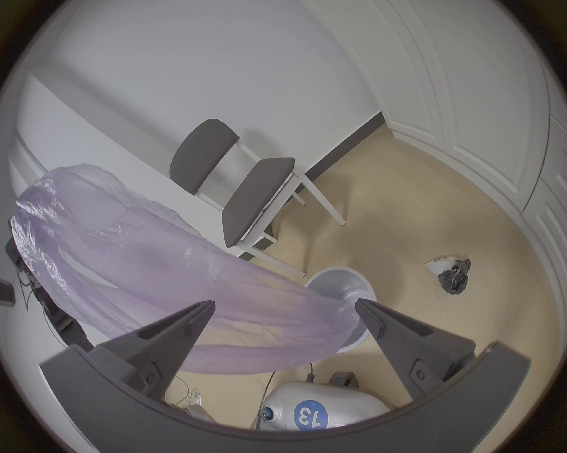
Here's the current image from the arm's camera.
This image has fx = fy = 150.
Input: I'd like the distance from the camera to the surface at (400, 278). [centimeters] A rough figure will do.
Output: 45cm.
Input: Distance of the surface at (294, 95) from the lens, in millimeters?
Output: 704mm.
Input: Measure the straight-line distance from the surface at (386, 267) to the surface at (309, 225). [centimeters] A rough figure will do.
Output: 50cm.
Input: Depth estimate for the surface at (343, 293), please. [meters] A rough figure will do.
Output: 0.54m.
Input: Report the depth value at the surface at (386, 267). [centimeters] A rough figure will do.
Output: 51cm.
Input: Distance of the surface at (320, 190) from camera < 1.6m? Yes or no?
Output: Yes.
